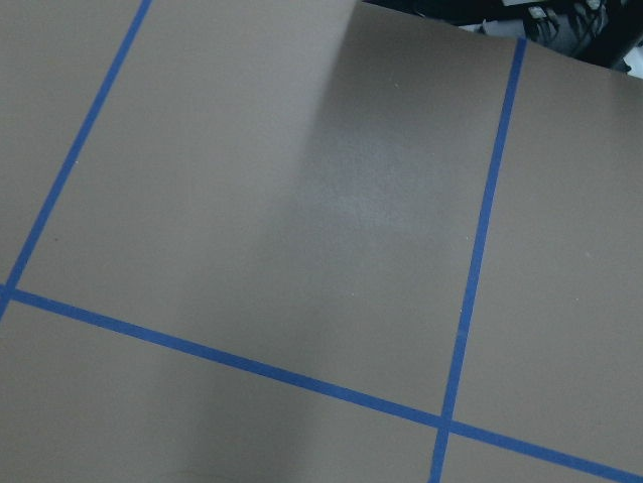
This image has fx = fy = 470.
the spot at 427,98 camera distance: 48.7 centimetres
line length the spot at 308,456 to the spot at 410,94: 36.3 centimetres
range to the spot at 356,162: 46.3 centimetres
the spot at 308,456 depth: 38.9 centimetres
the spot at 410,94 depth from viewpoint: 48.7 centimetres
sensor-to-spot at 181,374 distance: 40.2 centimetres
